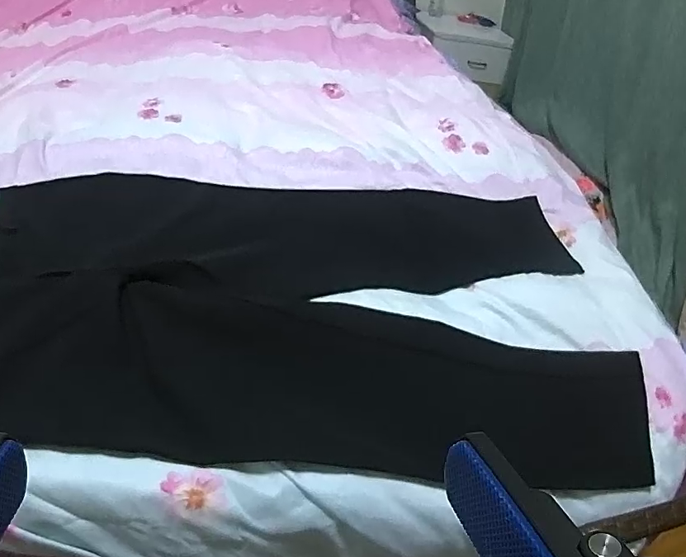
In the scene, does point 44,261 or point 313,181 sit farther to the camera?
point 313,181

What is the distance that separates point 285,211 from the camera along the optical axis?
712 mm

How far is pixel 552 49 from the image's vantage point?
5.957 ft

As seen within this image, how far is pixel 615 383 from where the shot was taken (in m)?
0.578

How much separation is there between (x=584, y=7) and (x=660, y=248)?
35.69 inches

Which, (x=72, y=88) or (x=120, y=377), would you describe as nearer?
(x=120, y=377)

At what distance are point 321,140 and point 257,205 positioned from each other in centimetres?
21.3

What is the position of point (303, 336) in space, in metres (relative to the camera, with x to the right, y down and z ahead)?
(-0.043, 0.063, 0.554)

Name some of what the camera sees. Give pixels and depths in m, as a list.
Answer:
- pink-and-white floral duvet [188,88]: 0.929 m

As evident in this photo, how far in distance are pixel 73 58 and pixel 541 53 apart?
1764 mm

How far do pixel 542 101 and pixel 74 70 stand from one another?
1.753 m

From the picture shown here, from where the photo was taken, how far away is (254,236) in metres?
0.667

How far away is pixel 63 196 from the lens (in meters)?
0.657

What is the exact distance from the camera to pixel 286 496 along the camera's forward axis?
0.435 meters

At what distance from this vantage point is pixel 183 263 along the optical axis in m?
0.595

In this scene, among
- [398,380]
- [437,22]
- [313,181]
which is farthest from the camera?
[437,22]

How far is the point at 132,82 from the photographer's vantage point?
0.931m

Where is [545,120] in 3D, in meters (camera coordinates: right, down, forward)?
(0.852, -0.631, 1.914)
